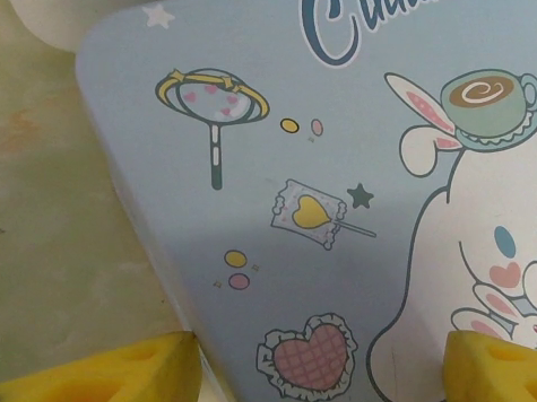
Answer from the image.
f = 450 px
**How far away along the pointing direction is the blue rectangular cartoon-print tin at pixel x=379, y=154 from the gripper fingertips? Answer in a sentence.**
The remaining forward travel before the fingers are even with the blue rectangular cartoon-print tin at pixel x=379, y=154 is 2.9 centimeters.

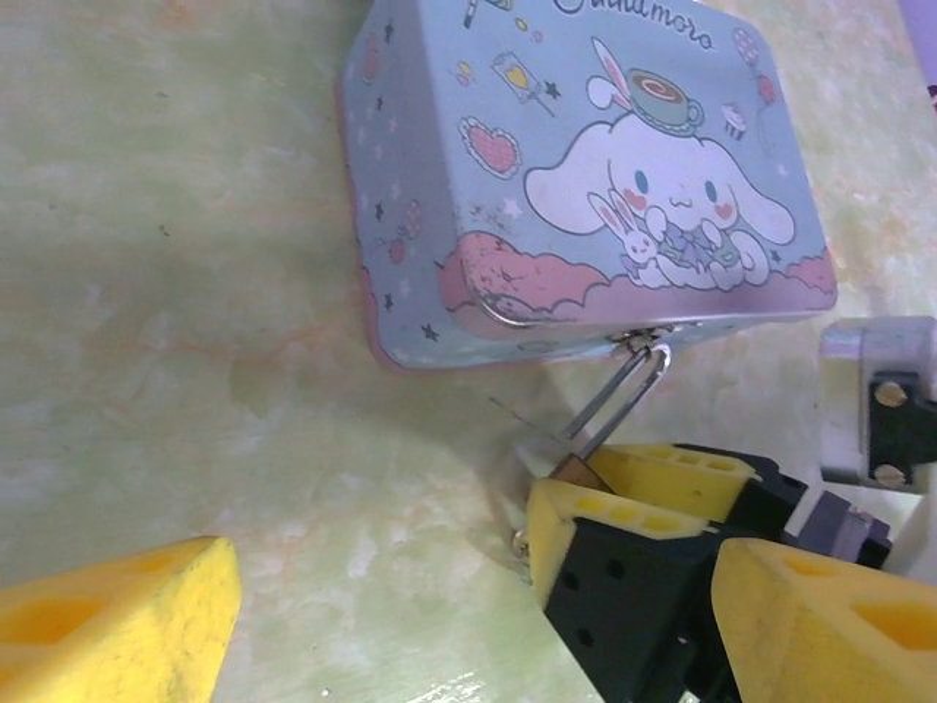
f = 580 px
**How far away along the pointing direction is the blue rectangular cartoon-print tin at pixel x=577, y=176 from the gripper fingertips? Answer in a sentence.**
The remaining forward travel before the fingers are even with the blue rectangular cartoon-print tin at pixel x=577, y=176 is 10.4 centimeters.

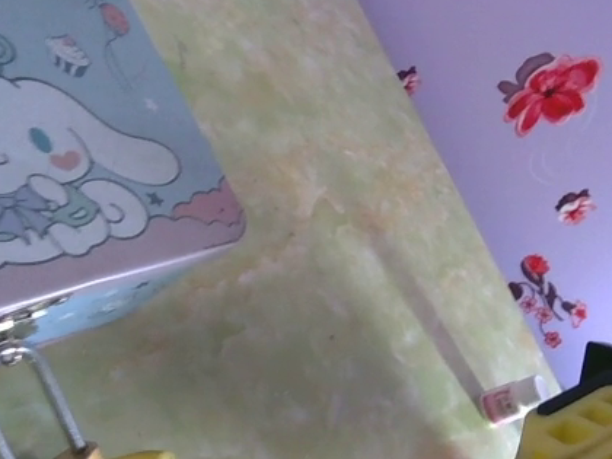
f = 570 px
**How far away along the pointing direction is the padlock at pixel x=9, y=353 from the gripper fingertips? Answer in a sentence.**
The remaining forward travel before the fingers are even with the padlock at pixel x=9, y=353 is 5.9 centimeters.

